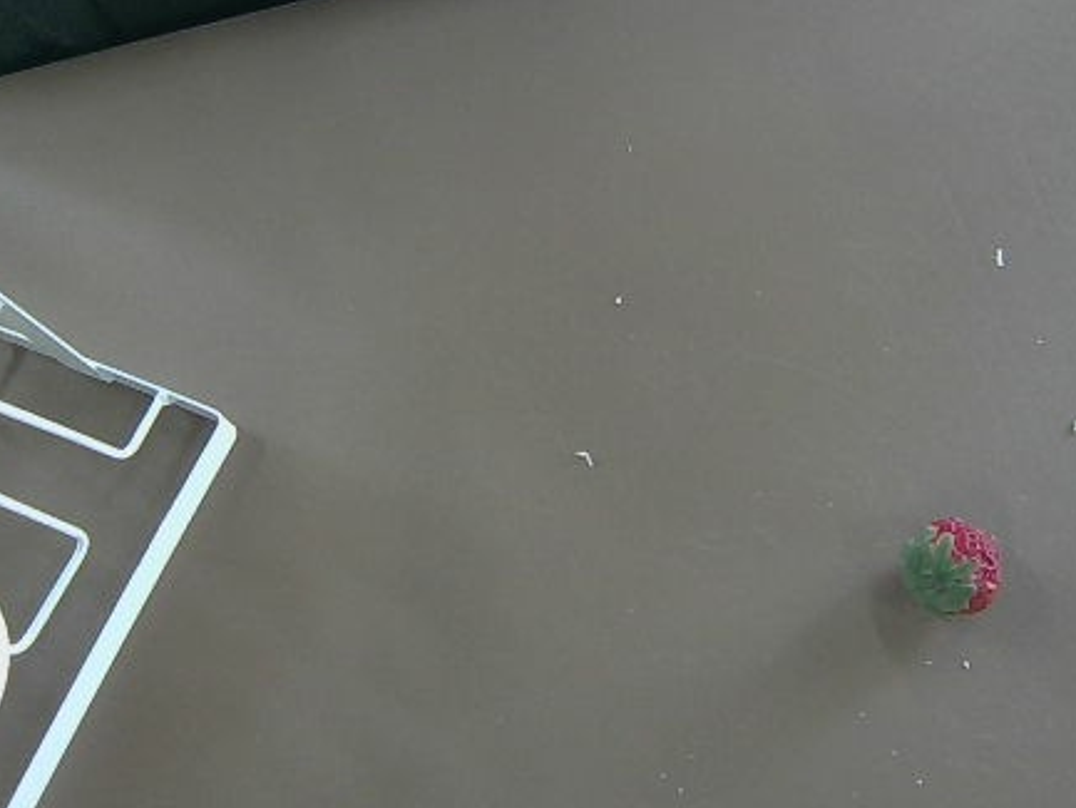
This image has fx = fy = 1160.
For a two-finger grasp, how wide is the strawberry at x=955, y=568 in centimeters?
3.0 centimeters
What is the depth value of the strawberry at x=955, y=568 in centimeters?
37.1 centimeters
